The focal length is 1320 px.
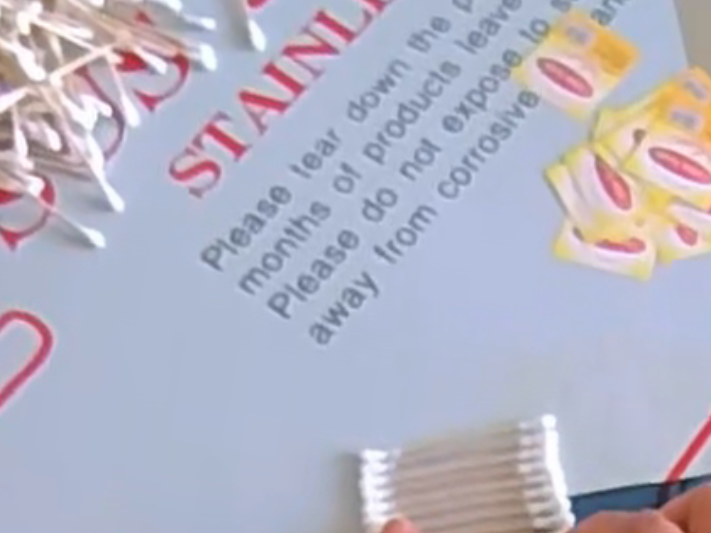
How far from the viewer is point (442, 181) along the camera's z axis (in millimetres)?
542

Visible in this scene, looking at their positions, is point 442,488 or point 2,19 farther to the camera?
point 2,19

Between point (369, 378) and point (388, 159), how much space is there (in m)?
0.10

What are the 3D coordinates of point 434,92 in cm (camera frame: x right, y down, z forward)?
(3.5, -7.4, 56.3)

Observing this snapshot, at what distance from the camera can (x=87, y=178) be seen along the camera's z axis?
22.35 inches

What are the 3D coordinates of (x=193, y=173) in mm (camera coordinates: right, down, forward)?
(-65, -38, 565)

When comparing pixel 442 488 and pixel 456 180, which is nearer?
pixel 442 488

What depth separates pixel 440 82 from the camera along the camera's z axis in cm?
56.5

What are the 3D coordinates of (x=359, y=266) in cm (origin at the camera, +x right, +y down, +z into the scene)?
(0.3, 0.0, 53.1)

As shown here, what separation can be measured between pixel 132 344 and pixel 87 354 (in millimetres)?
19

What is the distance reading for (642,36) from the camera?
21.78 inches

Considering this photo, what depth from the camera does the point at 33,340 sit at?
544 millimetres

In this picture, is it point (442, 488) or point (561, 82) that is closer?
point (442, 488)

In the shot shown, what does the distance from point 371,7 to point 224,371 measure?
0.585ft

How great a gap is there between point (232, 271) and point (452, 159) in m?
0.10

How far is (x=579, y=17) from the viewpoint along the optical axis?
56.6cm

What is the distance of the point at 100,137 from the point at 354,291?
0.436 feet

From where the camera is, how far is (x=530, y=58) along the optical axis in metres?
0.56

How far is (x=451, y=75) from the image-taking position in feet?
1.85

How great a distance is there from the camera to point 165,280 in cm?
54.0

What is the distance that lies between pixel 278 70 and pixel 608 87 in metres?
0.14
